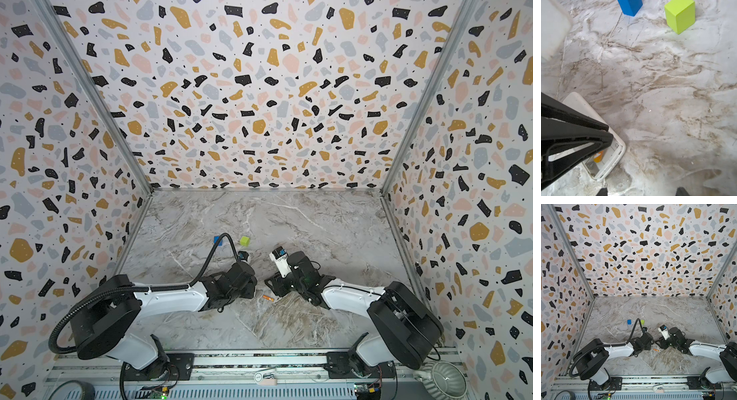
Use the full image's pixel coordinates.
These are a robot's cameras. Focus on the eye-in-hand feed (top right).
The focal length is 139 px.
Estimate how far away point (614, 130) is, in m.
0.19
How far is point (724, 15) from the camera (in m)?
0.19
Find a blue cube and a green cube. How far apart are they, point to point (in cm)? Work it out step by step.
Blue cube: at (629, 4), depth ≈ 23.8 cm
Green cube: at (680, 13), depth ≈ 18.2 cm
Gap in the image plane ≈ 9.0 cm
Depth gap = 23.8 − 18.2 = 5.6 cm
Total distance = √(gap in the image plane² + depth gap²) = √(9.0² + 5.6²) = 10.6 cm
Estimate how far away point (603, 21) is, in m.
0.29
